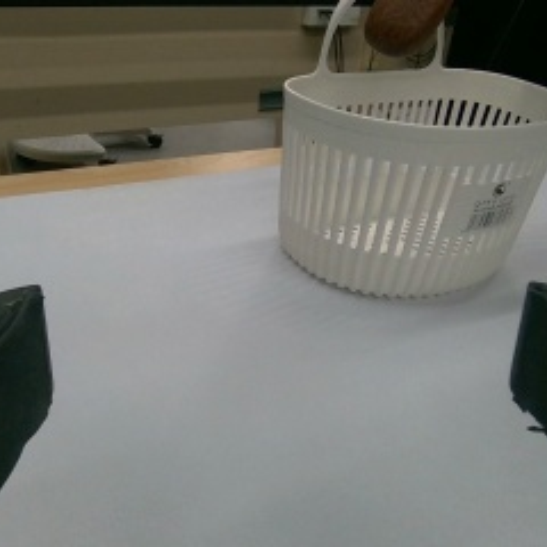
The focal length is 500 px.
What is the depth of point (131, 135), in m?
2.213
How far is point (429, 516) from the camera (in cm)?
17.4
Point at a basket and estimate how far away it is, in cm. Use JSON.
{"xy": [420, 147], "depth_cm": 22.5}
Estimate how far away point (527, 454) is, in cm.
19.6
